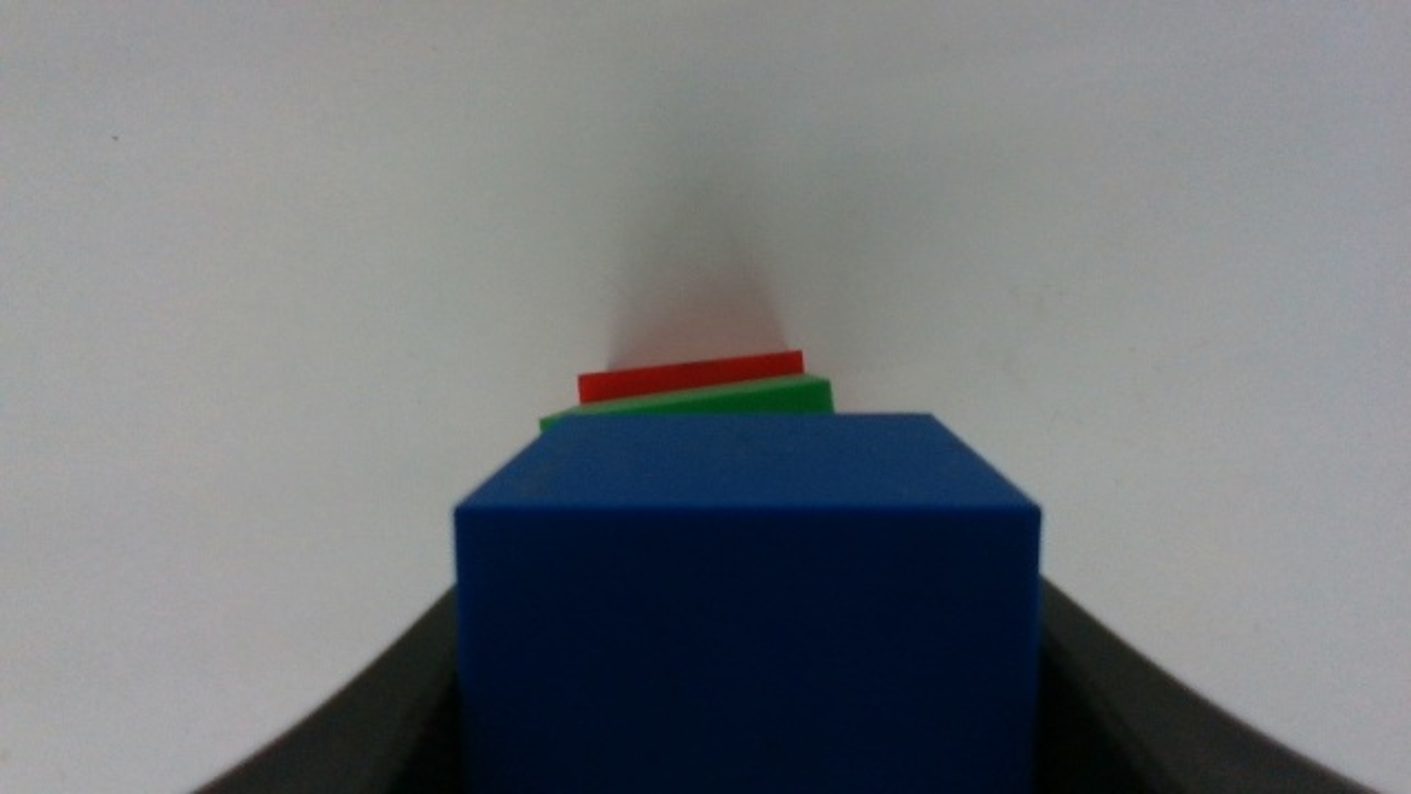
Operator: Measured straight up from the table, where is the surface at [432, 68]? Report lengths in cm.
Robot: Its height is 0.0 cm.
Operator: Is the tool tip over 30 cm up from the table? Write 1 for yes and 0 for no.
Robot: 0
